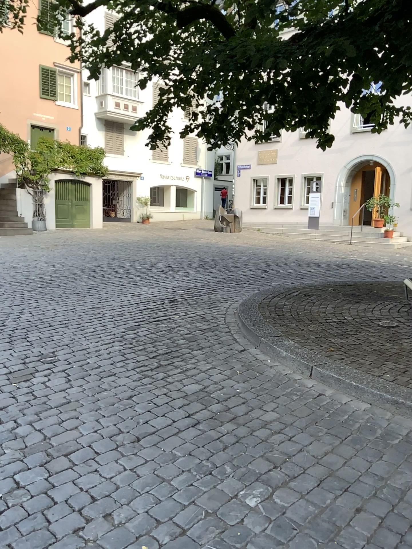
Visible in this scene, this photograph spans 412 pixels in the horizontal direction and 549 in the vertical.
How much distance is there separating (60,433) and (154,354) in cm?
156

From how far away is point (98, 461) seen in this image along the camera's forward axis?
2531mm

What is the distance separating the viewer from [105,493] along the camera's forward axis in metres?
2.26

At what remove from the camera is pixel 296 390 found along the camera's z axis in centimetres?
349

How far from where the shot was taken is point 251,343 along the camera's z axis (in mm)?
4574

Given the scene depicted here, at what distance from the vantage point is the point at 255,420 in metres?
3.02

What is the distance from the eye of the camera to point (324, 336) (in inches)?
180

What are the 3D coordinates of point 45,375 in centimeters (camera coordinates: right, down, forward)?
(-132, 84, 372)

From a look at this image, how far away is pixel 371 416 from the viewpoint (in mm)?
3062

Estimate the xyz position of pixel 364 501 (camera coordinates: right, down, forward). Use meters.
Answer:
(0.77, 1.12, 2.22)

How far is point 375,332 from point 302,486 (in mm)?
2757

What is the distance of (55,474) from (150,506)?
0.59 meters

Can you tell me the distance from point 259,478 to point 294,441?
1.45 feet

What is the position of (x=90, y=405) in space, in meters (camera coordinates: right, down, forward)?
(-0.82, 0.93, 3.20)

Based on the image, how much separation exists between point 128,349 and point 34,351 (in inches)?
34.5

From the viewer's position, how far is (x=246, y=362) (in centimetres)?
412

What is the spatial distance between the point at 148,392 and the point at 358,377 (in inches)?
64.1

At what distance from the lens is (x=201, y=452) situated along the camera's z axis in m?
2.63
